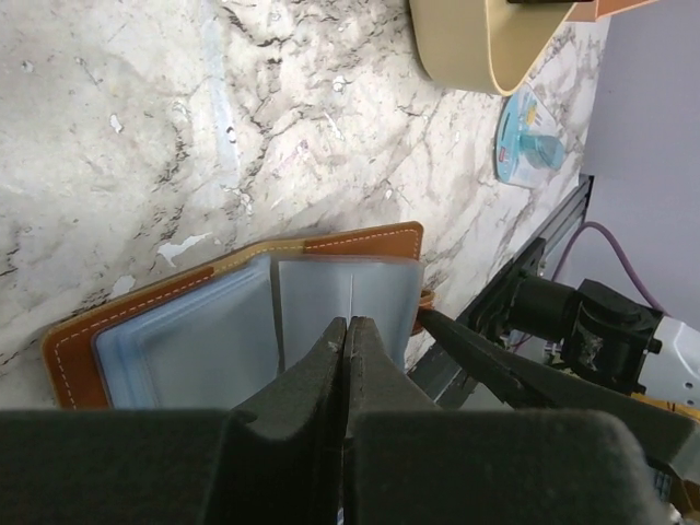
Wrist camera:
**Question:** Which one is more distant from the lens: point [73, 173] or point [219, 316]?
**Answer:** Point [219, 316]

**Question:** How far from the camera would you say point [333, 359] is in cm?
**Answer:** 10.5 cm

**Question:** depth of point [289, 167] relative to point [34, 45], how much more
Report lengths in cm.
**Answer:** 7.9 cm

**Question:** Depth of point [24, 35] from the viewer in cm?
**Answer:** 11.3 cm

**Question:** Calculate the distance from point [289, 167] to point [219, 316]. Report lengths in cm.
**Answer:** 6.6 cm

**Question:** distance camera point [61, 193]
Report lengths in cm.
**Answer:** 12.9 cm

